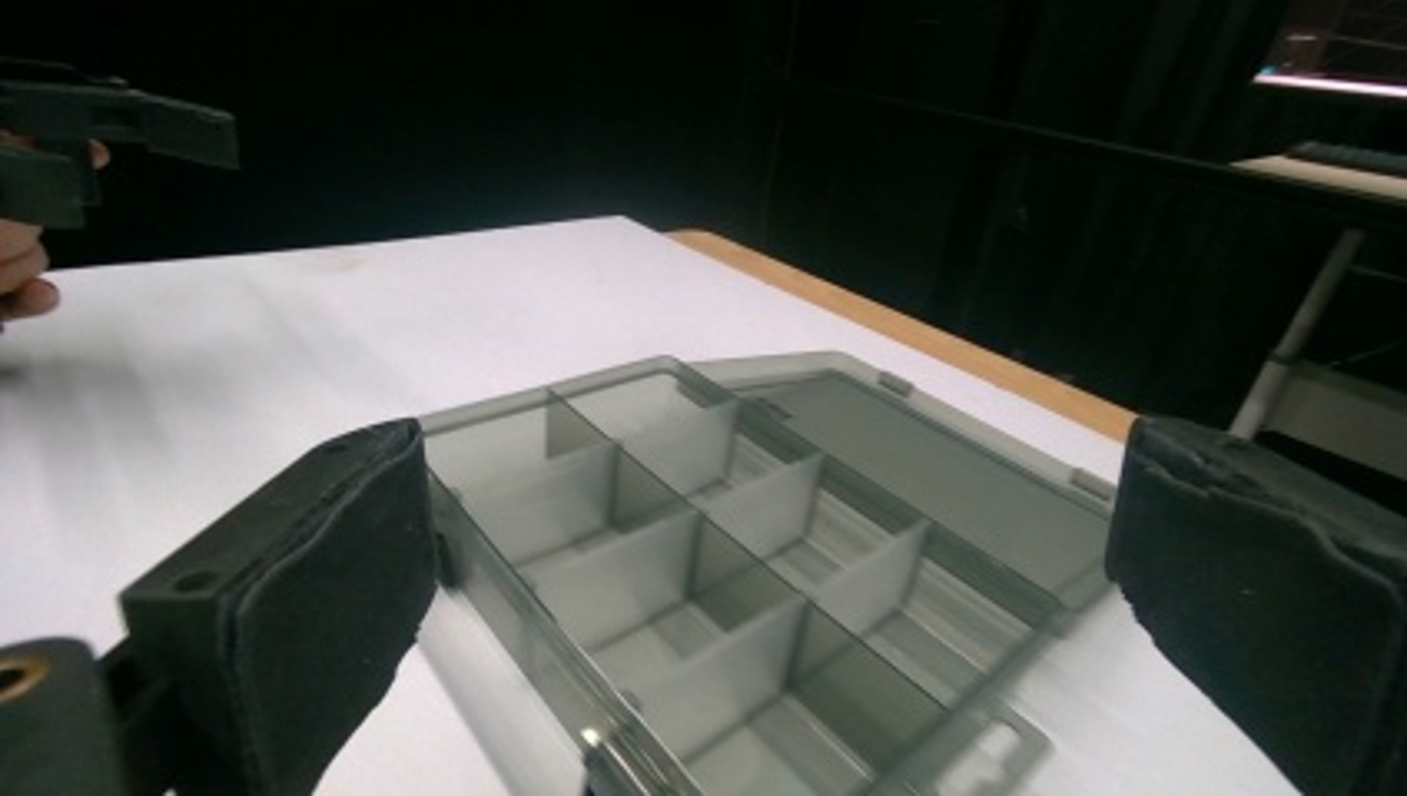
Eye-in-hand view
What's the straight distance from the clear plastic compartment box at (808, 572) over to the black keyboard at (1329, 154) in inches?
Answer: About 54.8 in.
